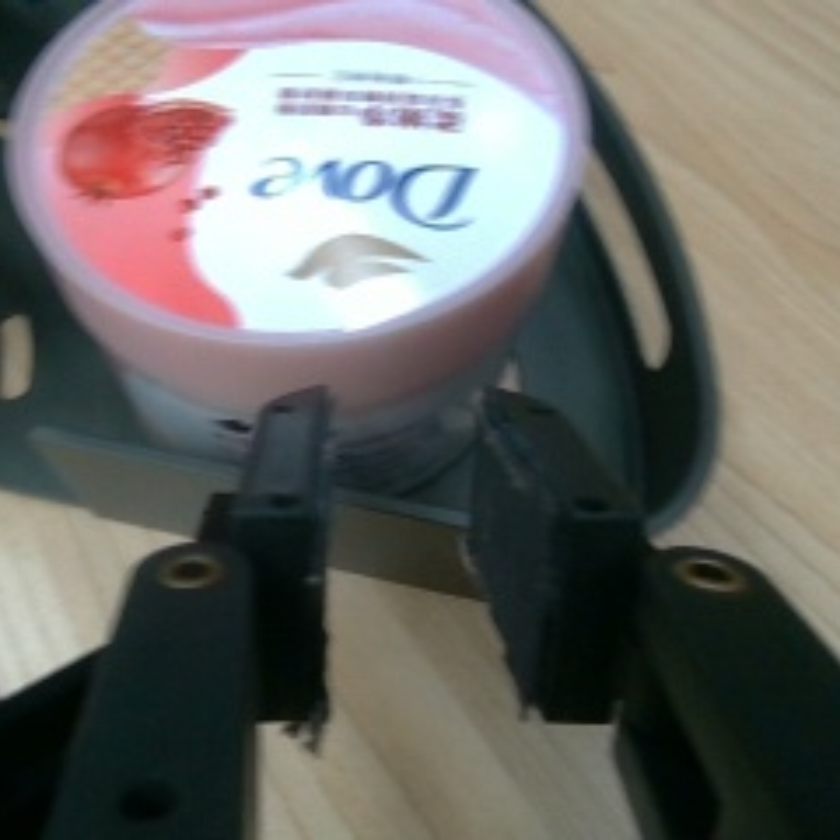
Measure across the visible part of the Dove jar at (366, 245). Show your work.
Physical span ≈ 7.9 cm
Edge pixels: (40, 245), (554, 245)
Apparent span = 554 − 40 = 514 px
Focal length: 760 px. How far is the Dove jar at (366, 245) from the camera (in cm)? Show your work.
Distance from the camera = focal length × physical span / apparent span = 760 × 7.9 / 514 = 11.7 cm
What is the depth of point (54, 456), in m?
0.146
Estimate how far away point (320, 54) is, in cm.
13.5
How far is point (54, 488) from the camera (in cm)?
17.6
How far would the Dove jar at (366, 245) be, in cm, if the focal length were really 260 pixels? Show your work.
Distance from the camera = focal length × physical span / apparent span = 260 × 7.9 / 514 = 4.0 cm
